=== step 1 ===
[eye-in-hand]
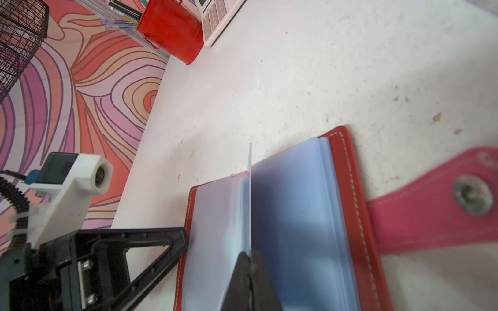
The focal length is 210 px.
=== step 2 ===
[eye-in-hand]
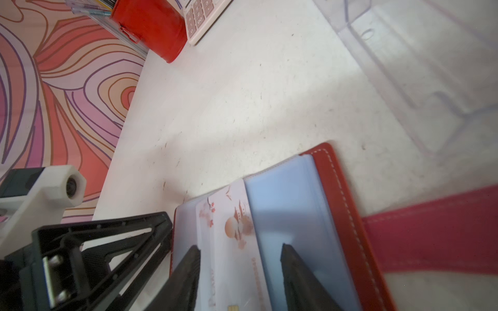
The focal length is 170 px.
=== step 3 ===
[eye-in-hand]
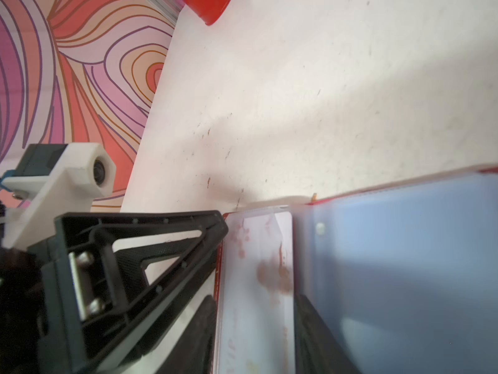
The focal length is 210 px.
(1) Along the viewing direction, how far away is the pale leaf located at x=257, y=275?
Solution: The camera is 12.5 cm from the pale leaf located at x=257, y=275.
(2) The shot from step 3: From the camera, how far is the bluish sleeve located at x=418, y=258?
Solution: About 7.9 cm from the camera.
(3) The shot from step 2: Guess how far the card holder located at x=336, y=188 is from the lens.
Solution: Close to 9.2 cm.
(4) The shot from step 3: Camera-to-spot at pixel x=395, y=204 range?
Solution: It's about 9.0 cm away.
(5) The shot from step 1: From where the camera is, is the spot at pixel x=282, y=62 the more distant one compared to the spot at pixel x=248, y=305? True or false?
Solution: True
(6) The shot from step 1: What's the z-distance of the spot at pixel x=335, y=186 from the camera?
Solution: Around 10.9 cm.
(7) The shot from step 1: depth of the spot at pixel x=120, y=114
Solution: Close to 59.8 cm.
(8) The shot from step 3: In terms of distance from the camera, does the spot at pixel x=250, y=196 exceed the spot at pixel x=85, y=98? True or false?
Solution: False
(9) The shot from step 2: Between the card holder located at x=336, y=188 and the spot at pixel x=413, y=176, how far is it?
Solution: My estimate is 3.1 cm.
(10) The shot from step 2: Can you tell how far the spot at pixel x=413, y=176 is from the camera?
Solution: 7.8 cm from the camera.
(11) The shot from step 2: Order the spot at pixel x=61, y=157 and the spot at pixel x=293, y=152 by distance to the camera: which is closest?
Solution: I'd say the spot at pixel x=293, y=152.
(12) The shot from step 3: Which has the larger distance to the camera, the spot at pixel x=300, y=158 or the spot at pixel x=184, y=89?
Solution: The spot at pixel x=184, y=89.
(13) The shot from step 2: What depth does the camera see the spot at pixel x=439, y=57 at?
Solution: It's 8.5 cm away.
